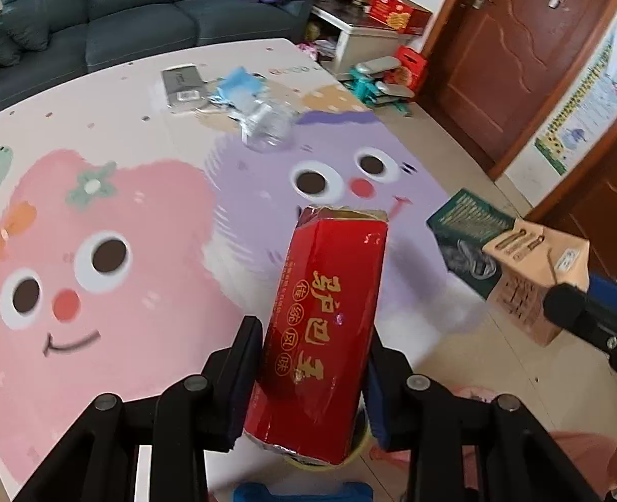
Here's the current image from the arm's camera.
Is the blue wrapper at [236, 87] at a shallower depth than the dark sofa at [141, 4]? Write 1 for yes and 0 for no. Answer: 1
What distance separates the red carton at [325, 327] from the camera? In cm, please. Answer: about 10.1 centimeters
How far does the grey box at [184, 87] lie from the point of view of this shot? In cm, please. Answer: about 38.9 centimeters
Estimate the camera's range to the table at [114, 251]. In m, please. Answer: about 0.271 meters
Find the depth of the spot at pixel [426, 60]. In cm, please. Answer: about 165.1 centimeters
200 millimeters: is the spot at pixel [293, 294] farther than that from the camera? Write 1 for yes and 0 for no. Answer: 0
